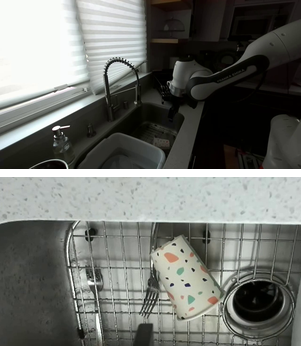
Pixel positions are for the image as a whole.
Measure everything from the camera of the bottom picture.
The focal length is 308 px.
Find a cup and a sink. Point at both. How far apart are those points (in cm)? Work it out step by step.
Cup: at (187, 279), depth ≈ 43.6 cm
Sink: at (26, 287), depth ≈ 44.2 cm
Offset in the image plane ≈ 23.1 cm
Depth offset = 44.2 - 43.6 = 0.6 cm
Distance = √(offset in the image plane² + depth offset²) = √(23.1² + 0.6²) = 23.1 cm
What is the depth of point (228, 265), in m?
0.515
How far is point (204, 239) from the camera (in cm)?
49.1
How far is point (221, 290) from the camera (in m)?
0.462
